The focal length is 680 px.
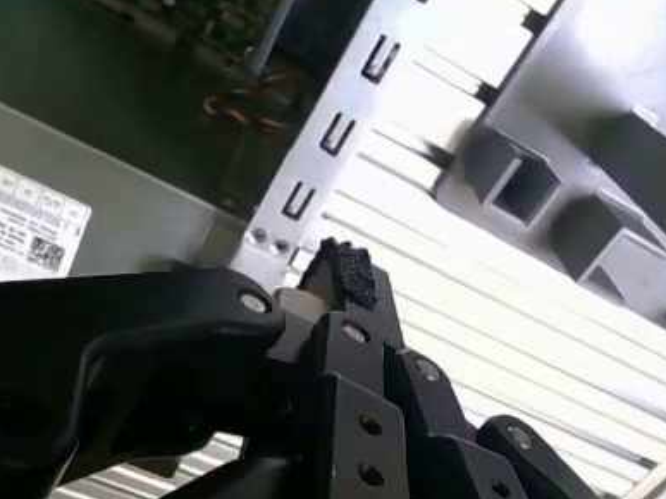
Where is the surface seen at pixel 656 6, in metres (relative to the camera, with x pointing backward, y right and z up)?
(-0.331, 0.152, 0.114)

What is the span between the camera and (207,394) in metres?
0.106

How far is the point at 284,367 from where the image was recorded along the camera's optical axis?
0.107 meters

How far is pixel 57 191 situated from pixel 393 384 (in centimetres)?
13.8

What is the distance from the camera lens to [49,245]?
0.710ft

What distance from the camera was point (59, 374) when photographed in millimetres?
75

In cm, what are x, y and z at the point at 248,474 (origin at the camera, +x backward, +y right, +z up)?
(-8.1, -1.0, -2.7)

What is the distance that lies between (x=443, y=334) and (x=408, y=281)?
0.045m

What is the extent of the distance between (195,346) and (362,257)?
0.066 meters

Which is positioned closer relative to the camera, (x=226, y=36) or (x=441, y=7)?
(x=441, y=7)

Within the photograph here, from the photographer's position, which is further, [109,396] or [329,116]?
[329,116]

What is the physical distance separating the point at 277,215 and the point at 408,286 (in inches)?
8.60

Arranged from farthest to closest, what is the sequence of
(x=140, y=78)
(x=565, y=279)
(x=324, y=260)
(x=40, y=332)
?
(x=565, y=279) > (x=140, y=78) > (x=324, y=260) > (x=40, y=332)

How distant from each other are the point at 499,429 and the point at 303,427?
3.6cm

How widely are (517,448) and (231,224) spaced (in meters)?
0.128

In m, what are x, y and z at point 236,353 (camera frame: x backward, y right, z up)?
(-0.105, -0.015, -0.016)

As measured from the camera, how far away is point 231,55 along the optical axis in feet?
1.091

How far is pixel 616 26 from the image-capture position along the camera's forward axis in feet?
1.099

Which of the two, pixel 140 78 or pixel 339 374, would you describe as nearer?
pixel 339 374

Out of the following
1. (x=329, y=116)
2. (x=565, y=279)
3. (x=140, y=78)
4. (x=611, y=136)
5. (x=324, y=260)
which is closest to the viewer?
(x=324, y=260)

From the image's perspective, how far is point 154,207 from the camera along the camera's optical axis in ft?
0.692

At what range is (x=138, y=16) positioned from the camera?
0.326 m

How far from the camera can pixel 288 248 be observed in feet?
0.660
